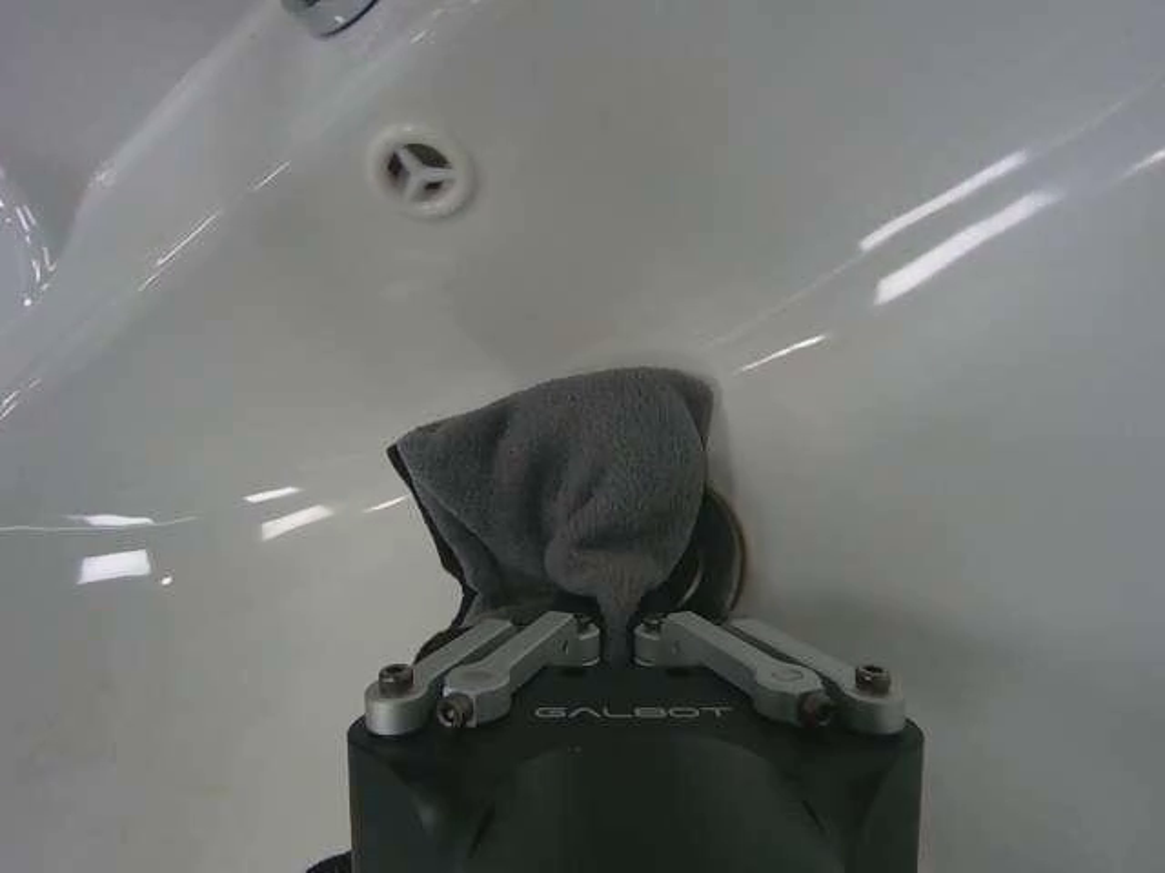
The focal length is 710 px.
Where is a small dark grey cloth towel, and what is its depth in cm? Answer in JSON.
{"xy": [499, 486], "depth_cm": 19.1}
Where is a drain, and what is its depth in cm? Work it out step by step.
Pixel: (423, 171)
Edges: (386, 134), (459, 208)
Span in pixels = √((459 − 386)² + (208 − 134)²) = 104 px
Actual span ≈ 2.7 cm
Depth = focal length × actual span ÷ span in pixels = 710 × 2.7 ÷ 104 = 18.4 cm
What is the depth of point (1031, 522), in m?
0.159
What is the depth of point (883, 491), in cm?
18.0
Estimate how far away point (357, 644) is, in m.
0.271
